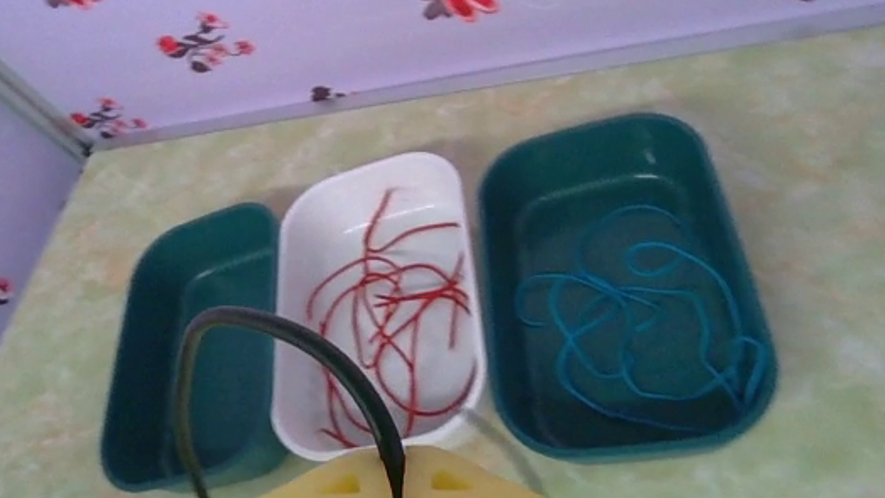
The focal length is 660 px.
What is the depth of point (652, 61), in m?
0.587
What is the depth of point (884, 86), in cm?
48.7
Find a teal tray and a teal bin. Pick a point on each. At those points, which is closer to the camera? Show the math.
Teal tray: pixel (551, 186), depth ≈ 54.0 cm
Teal bin: pixel (656, 363), depth ≈ 44.6 cm
Depths: 44.6 < 54.0
Answer: teal bin
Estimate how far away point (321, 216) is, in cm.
59.7
